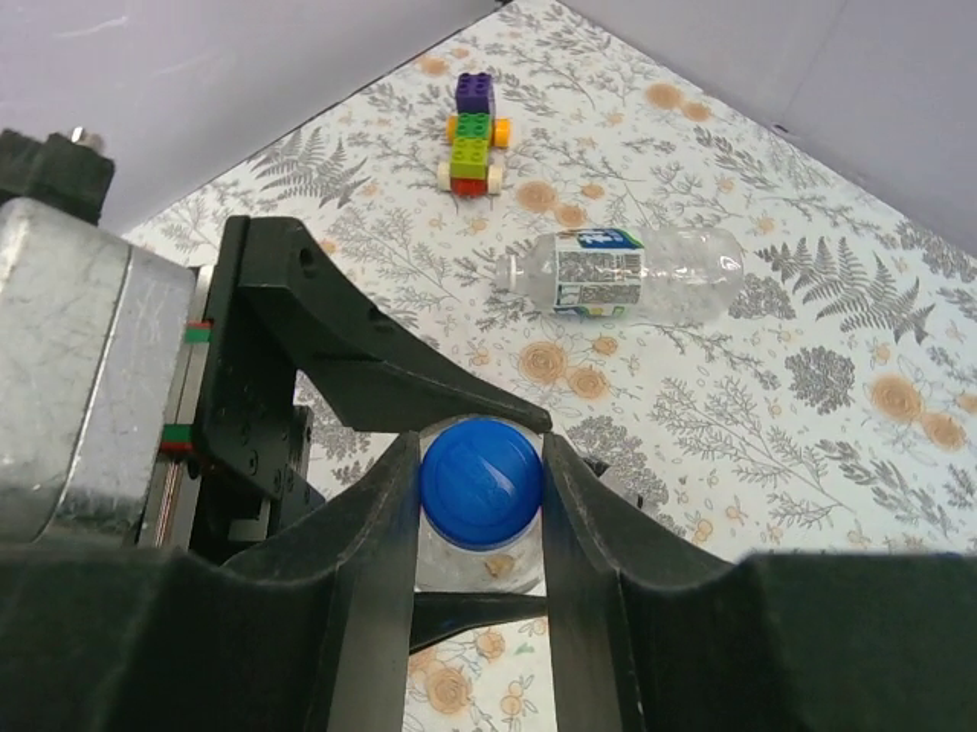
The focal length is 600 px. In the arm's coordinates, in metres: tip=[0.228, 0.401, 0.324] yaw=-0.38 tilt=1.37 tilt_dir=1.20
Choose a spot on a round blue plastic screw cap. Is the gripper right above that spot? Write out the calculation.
Round blue plastic screw cap: at (483, 488)
Where the gripper would land: (483, 449)
Offset right in the picture ≈ 0.000 m
Offset up in the picture ≈ -0.013 m
Picture right, in the arm's axes = (cos(yaw), sin(yaw)) = (cos(-0.38), sin(-0.38)) = (0.929, -0.371)
Picture up, in the arm's axes = (-sin(yaw), cos(yaw)) = (0.371, 0.929)
Move = offset right · picture right + offset up · picture up = 0.000 · (0.929, -0.371) + (-0.013) · (0.371, 0.929) = (-0.005, -0.012) m
New position = tip + move = (0.228, 0.401) + (-0.005, -0.012) = (0.223, 0.389) m
Distance to move = √((-0.005)² + (-0.012)²) = 0.013 m
Lined up (within 0.02 m)? 0.013 < 0.02, so yes
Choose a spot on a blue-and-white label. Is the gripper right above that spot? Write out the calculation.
Blue-and-white label: at (634, 278)
Where the gripper would land: (483, 449)
Offset right in the picture ≈ 0.105 m
Offset up in the picture ≈ 0.234 m
Picture right, in the arm's axes = (cos(yaw), sin(yaw)) = (cos(-0.38), sin(-0.38)) = (0.929, -0.371)
Picture up, in the arm's axes = (-sin(yaw), cos(yaw)) = (0.371, 0.929)
Move = offset right · picture right + offset up · picture up = 0.105 · (0.929, -0.371) + 0.234 · (0.371, 0.929) = (0.184, 0.178) m
New position = tip + move = (0.228, 0.401) + (0.184, 0.178) = (0.412, 0.579) m
Distance to move = √(0.184² + 0.178²) = 0.256 m
Lined up (within 0.02 m)? 0.256 ≥ 0.02, so no
